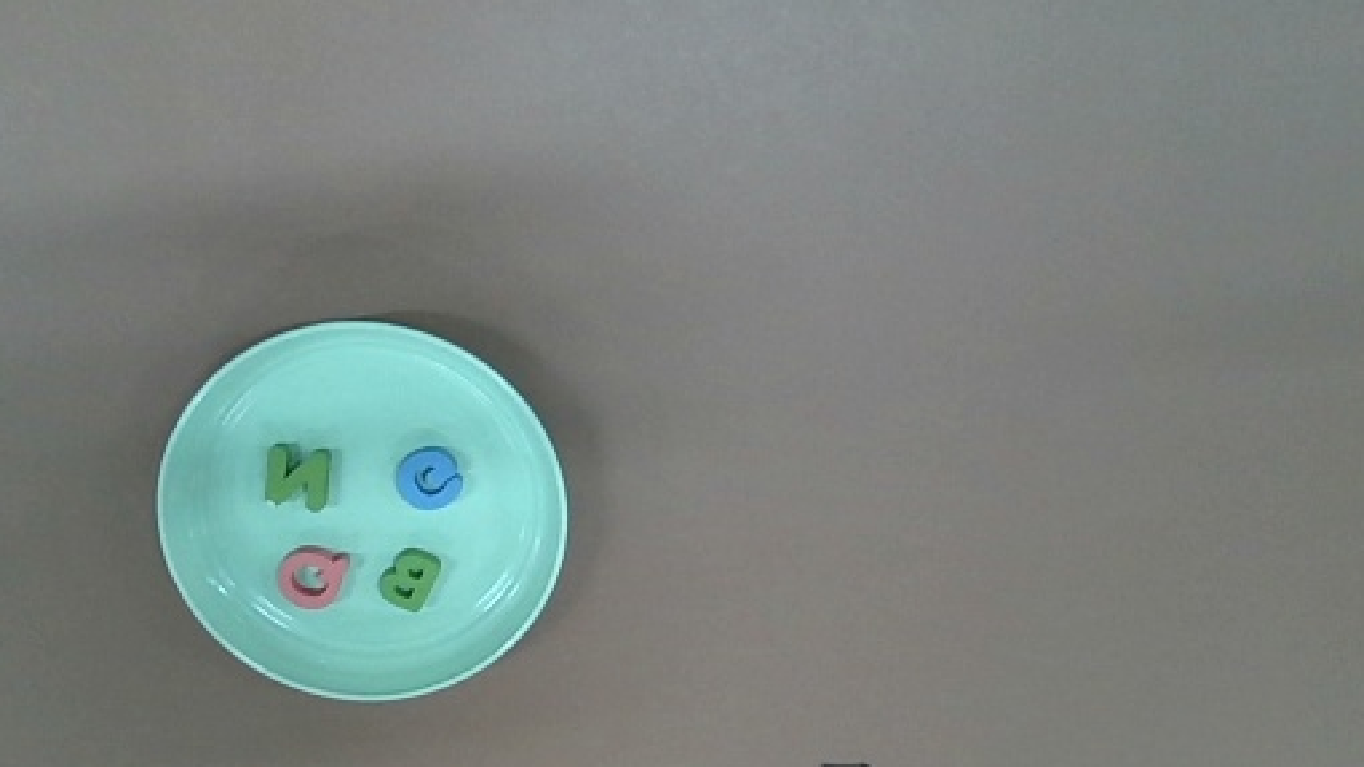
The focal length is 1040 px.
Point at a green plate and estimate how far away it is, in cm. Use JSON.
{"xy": [426, 514], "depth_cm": 52.9}
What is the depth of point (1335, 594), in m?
0.57
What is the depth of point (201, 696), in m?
0.56
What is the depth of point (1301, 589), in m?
0.57
